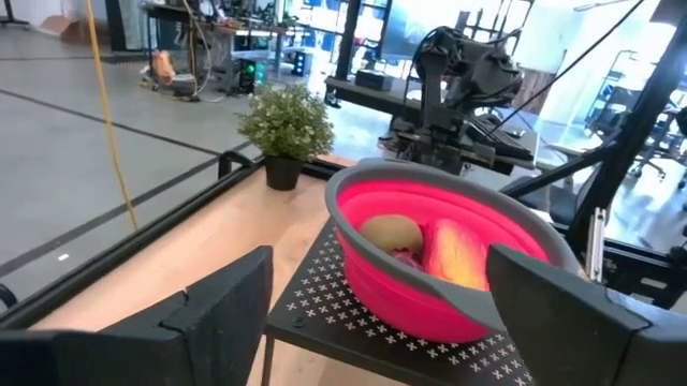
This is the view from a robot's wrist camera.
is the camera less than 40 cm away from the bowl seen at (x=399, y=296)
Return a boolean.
true
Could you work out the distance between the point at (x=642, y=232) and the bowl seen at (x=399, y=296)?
It's about 369.3 cm.
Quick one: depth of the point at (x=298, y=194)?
Its depth is about 76.1 cm.
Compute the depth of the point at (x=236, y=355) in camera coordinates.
8.0 cm, roughly.
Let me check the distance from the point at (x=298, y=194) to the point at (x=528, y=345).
~69.3 cm
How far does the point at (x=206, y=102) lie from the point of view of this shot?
Around 461.9 cm.
